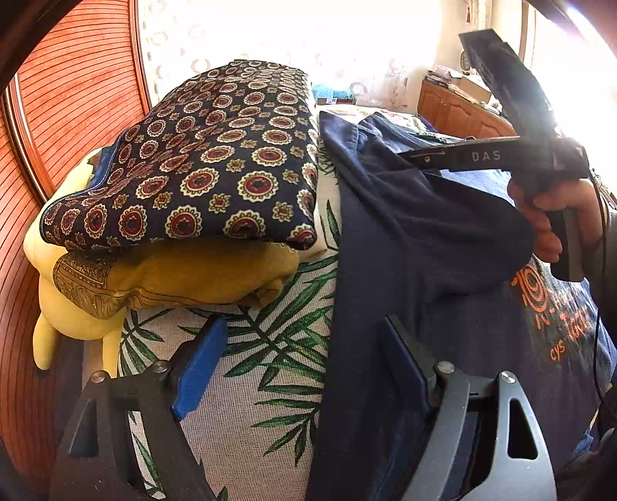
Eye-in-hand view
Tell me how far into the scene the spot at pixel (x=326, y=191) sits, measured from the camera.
187 mm.
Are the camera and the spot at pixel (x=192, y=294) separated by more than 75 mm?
Yep.
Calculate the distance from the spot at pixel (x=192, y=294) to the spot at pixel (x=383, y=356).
96 mm.
